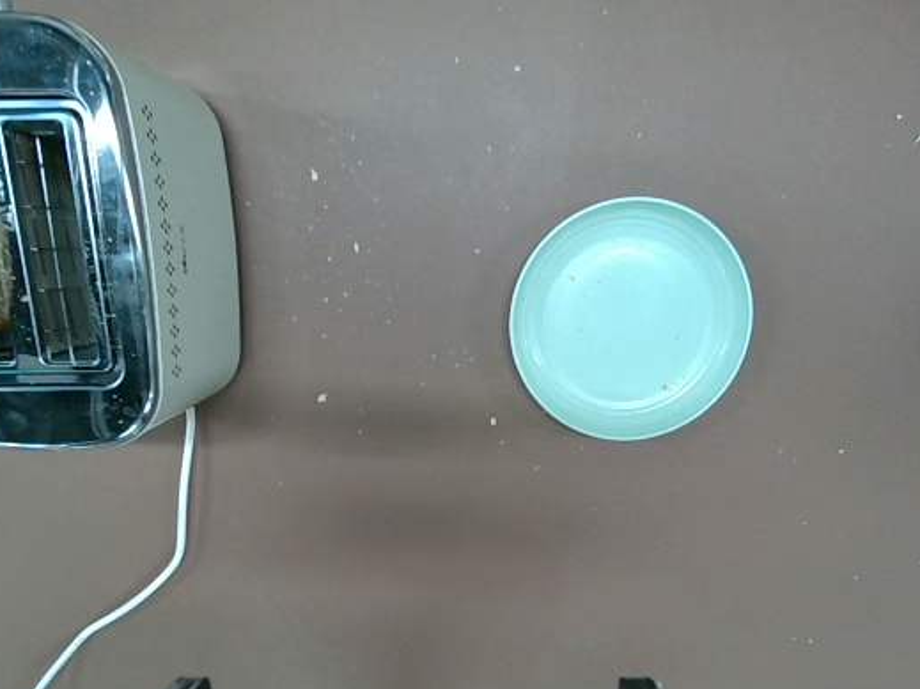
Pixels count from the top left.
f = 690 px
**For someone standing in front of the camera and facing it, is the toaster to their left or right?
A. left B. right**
B

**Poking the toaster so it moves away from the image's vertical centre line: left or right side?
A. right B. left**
A

